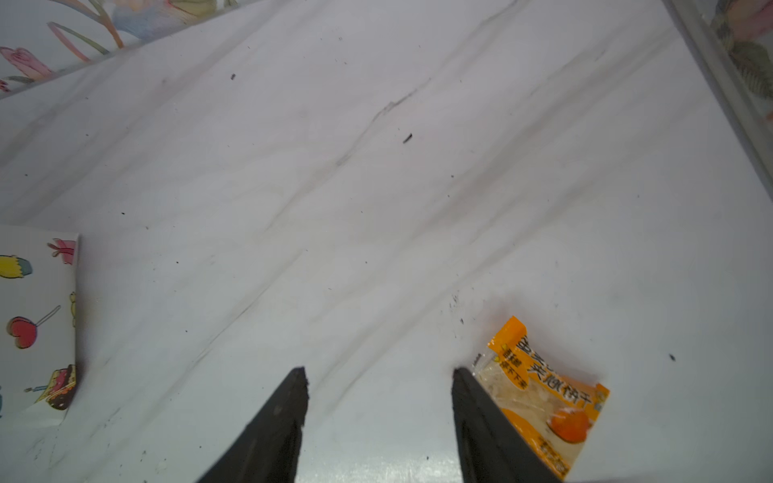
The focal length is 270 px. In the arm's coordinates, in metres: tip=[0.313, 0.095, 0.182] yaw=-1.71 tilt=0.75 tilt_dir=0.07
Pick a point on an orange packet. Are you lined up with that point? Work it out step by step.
Orange packet: at (551, 406)
Going straight down, the gripper lands at: (412, 340)
Error right in the image ≈ 0.103 m
Error up in the image ≈ -0.039 m
Image right, in the arm's axes = (cos(yaw), sin(yaw)) = (cos(-1.71), sin(-1.71)) = (-0.139, -0.990)
Image up, in the arm's axes = (-sin(yaw), cos(yaw)) = (0.990, -0.139)
Move = error right × image right + error up × image up = 0.103 × (-0.139, -0.990) + (-0.039) × (0.990, -0.139) = (-0.053, -0.097) m
Goal = tip + move = (0.313, 0.095) + (-0.053, -0.097) = (0.260, -0.002) m
Length of the move = √((-0.053)² + (-0.097)²) = 0.111 m
Lined up (within 0.02 m)? 0.111 ≥ 0.02, so no
